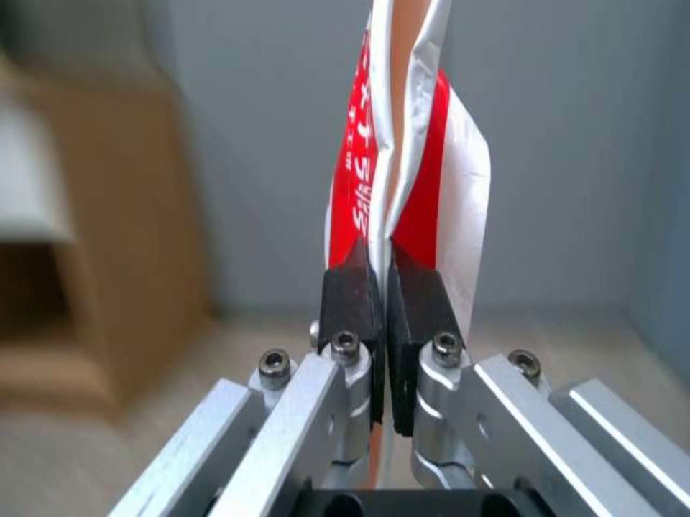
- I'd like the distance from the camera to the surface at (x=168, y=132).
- 65.9 centimetres.
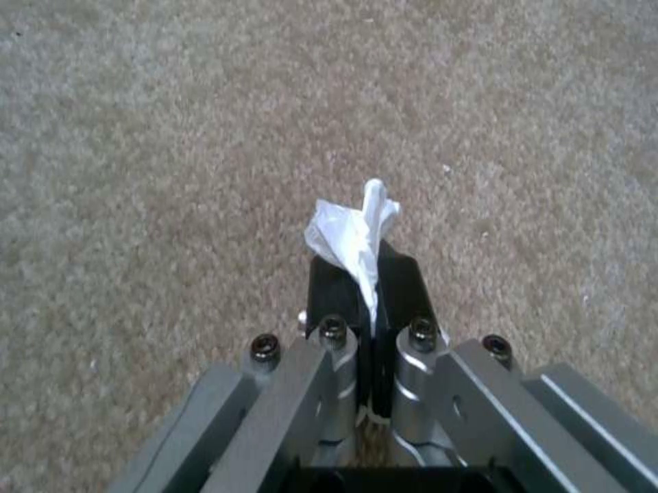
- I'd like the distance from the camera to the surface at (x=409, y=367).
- 8.9 centimetres.
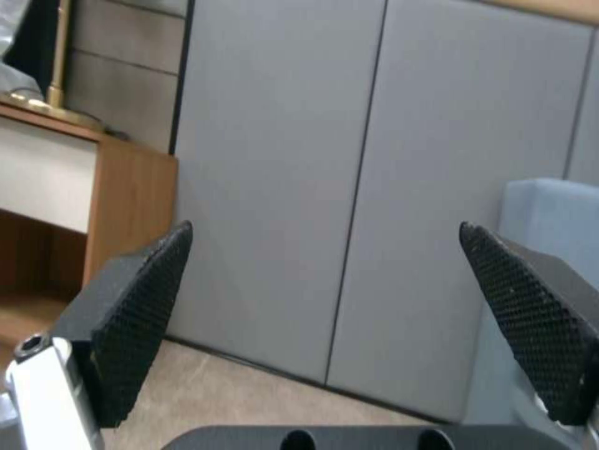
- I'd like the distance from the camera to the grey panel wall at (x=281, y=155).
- 88.8 centimetres.
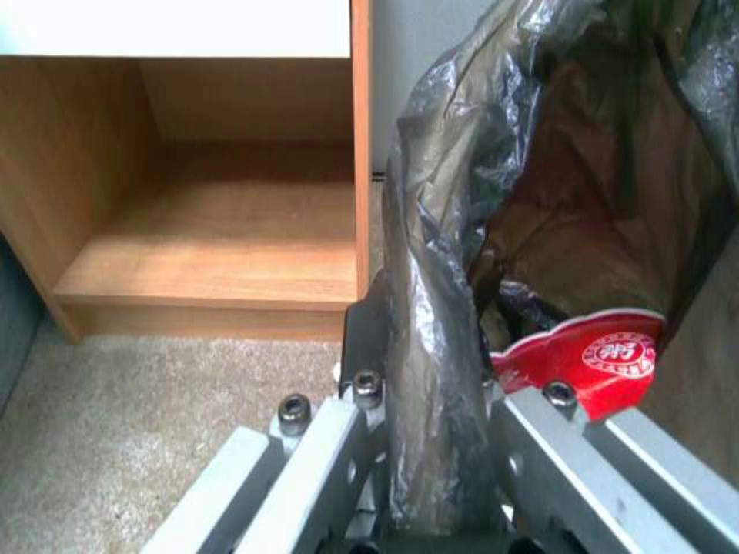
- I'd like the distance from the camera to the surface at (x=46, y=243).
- 45.0 centimetres.
